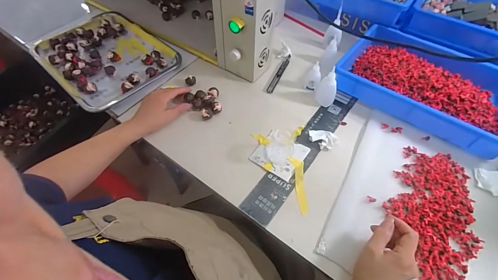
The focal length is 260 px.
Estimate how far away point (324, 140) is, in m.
0.54
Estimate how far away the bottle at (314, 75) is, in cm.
61.5
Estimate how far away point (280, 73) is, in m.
0.66
